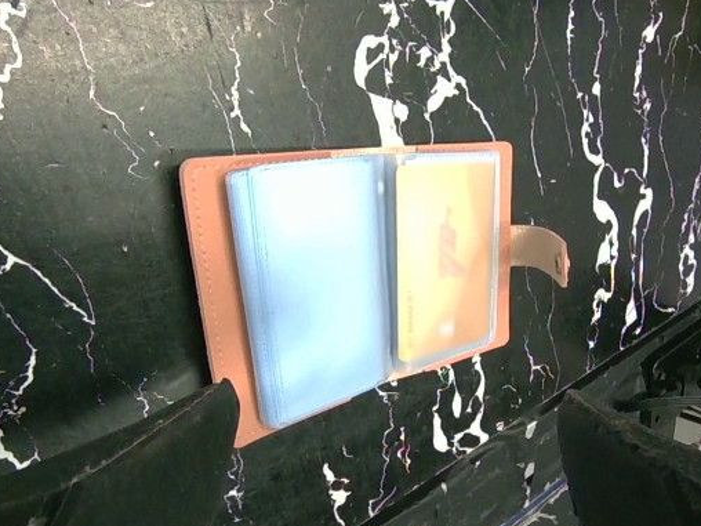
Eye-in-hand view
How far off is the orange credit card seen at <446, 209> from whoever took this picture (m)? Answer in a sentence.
The orange credit card seen at <446, 209> sits about 0.237 m away.
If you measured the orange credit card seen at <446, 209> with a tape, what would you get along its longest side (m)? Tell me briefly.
Roughly 0.091 m.
